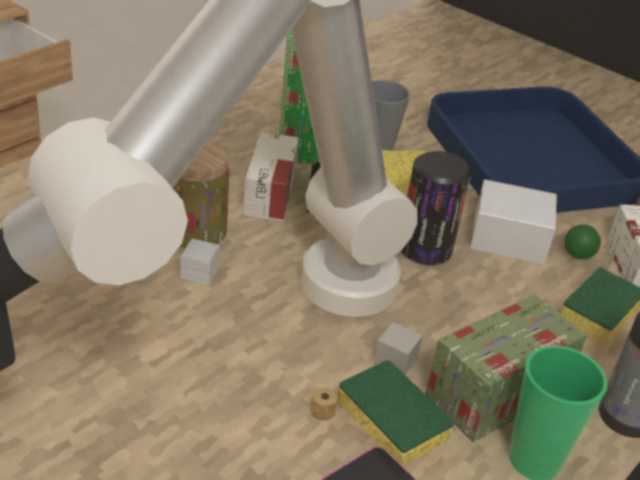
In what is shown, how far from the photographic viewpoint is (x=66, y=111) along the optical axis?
9.707 feet

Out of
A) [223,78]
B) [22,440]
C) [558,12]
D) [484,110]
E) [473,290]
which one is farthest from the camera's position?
[558,12]

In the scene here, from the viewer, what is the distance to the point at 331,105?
0.829 metres

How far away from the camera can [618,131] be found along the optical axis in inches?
54.59

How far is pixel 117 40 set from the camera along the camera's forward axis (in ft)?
11.160

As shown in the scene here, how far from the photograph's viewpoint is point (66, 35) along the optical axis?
11.132 feet

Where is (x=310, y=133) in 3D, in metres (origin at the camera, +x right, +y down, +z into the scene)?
(-0.012, -0.139, 1.199)

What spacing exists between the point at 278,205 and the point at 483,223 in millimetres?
245

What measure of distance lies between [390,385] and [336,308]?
132mm

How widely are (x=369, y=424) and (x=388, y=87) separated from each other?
1.860 ft

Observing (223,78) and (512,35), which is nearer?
(223,78)

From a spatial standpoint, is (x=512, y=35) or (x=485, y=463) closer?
(x=485, y=463)

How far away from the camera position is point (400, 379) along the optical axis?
2.908 feet

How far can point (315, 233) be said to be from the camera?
1.104 meters

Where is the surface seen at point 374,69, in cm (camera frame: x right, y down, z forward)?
(8.8, -27.4, 147.3)

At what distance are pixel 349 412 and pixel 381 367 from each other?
5.6cm

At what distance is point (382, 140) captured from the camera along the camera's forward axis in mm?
1255
